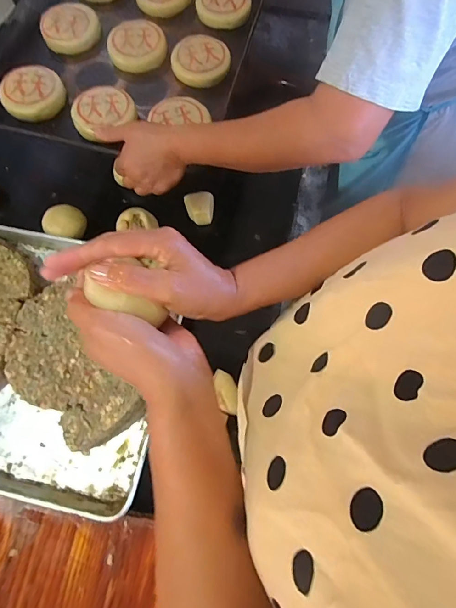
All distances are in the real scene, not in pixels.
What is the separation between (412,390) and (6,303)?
0.643m

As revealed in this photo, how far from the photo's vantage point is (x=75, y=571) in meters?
0.546

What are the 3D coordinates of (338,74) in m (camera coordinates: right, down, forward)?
(0.121, -0.252, 0.377)

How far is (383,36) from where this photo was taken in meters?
0.342

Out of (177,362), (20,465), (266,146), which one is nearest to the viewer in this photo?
(177,362)

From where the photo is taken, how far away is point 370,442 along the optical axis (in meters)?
0.211

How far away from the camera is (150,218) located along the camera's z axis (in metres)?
0.680

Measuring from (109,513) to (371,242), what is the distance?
1.670ft

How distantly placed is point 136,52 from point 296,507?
2.228 ft

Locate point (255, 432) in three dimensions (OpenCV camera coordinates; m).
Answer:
(0.021, 0.095, 0.291)

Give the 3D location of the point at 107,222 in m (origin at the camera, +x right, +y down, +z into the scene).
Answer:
(-0.247, -0.172, 0.751)

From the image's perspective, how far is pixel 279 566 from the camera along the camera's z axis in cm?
22.9

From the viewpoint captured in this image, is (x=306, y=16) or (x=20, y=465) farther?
(x=306, y=16)

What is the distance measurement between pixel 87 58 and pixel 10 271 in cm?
40.1

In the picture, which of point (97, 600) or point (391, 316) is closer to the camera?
point (391, 316)

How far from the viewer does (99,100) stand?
1.854ft

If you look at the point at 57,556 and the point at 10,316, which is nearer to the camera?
the point at 57,556

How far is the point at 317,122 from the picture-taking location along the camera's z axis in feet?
1.315

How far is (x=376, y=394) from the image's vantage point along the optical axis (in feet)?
0.763

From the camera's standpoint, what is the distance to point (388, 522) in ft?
0.601

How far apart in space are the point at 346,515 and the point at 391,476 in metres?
0.033

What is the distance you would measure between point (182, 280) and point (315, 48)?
877 mm

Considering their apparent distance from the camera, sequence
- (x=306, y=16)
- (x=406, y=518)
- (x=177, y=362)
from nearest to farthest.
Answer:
(x=406, y=518) → (x=177, y=362) → (x=306, y=16)
